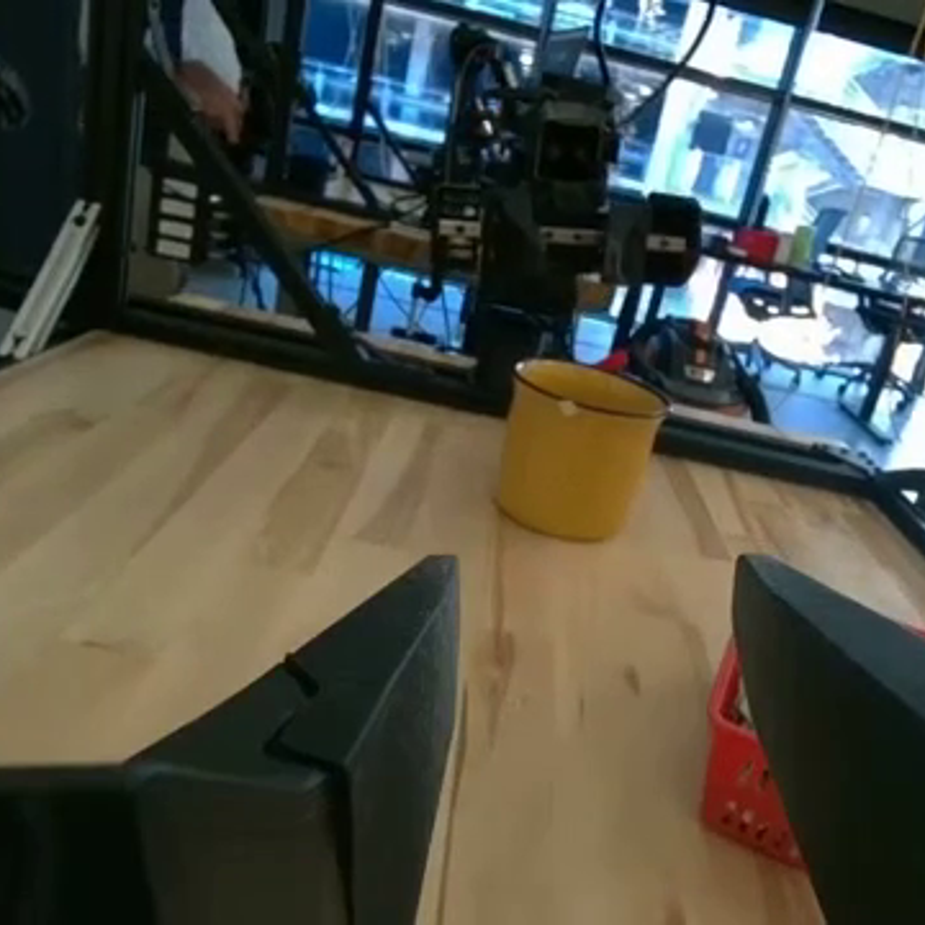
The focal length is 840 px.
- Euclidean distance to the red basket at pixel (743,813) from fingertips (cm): 25.5
